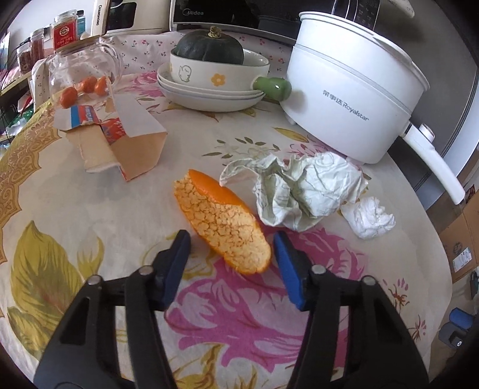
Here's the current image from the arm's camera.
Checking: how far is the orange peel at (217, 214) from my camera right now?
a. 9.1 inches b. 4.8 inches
b
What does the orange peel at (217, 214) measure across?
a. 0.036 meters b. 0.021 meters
a
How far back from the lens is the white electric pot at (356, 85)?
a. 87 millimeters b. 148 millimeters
b
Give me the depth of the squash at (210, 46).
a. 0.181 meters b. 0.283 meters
a
